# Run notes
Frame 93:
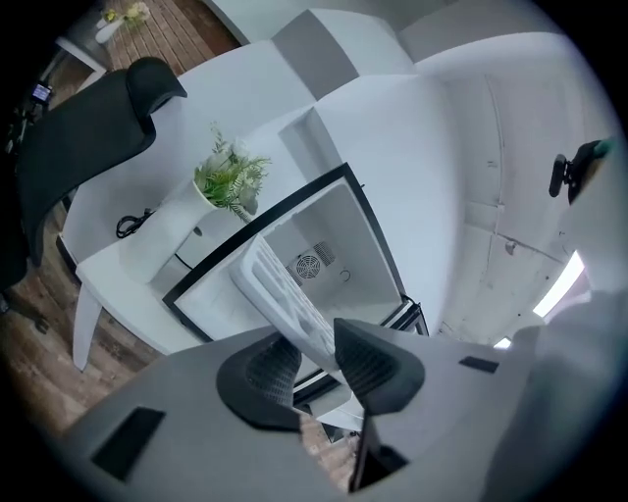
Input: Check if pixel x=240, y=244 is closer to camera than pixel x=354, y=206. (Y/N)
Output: Y.
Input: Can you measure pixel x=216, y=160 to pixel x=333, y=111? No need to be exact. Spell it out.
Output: Sixty-one centimetres.
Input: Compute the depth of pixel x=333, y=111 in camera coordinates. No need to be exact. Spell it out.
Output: Fifty-one centimetres.
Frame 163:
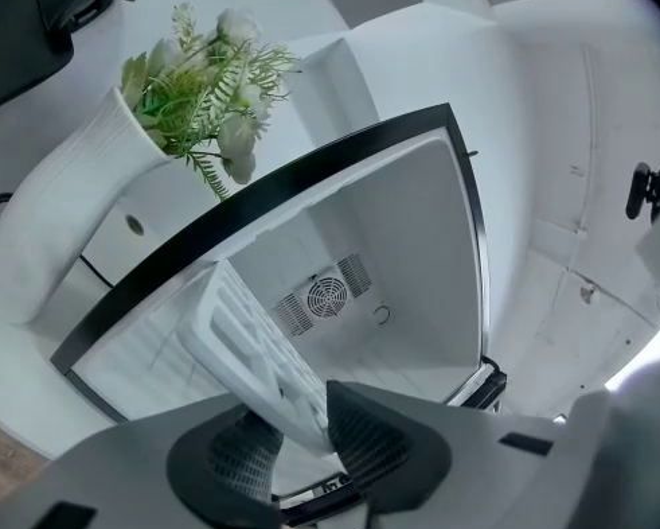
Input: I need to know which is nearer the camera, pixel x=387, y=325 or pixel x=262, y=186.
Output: Pixel x=262, y=186.
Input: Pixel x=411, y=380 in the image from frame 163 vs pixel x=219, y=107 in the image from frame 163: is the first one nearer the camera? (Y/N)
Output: N.
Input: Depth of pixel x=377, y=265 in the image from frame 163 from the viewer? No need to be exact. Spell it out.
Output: Forty centimetres.
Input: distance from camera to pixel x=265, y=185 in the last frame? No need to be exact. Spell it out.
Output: Twelve centimetres.
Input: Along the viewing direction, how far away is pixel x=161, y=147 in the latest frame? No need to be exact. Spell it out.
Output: Eleven centimetres.
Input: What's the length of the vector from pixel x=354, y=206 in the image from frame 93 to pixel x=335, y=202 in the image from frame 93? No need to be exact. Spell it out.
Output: Six centimetres.
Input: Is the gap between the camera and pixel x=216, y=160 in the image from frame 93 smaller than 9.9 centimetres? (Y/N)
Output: N.
